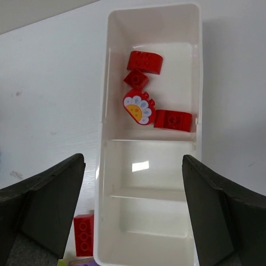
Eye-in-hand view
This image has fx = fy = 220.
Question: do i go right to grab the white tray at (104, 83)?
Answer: No

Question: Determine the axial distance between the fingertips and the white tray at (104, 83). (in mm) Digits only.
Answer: 180

